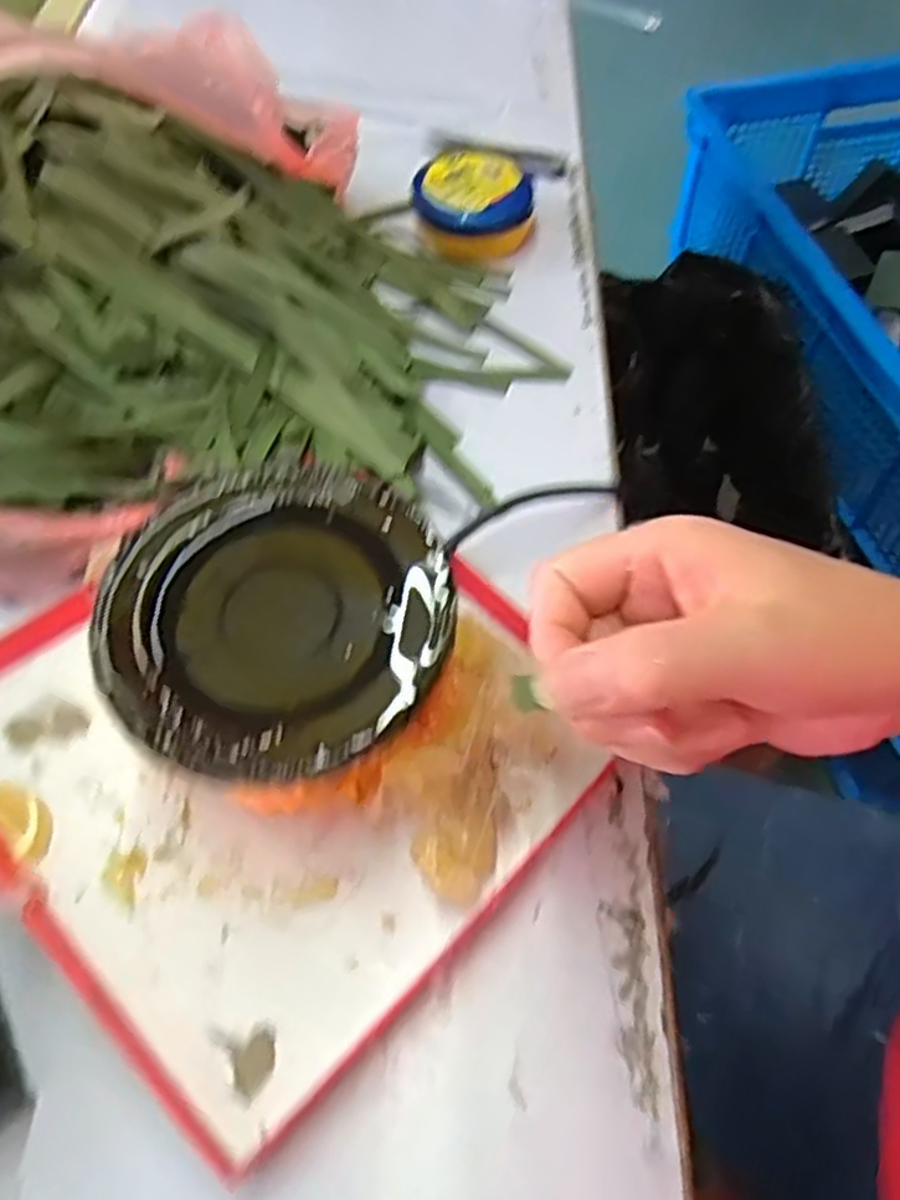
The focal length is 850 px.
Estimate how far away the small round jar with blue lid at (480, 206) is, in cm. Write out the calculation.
Opposite edges: (411, 205), (534, 205)
Actual size: about 7.4 cm
Size in the image = 534 - 411 = 123 px
Distance from the camera = focal length * actual size / size in the image = 850 * 7.4 / 123 = 51.1 cm
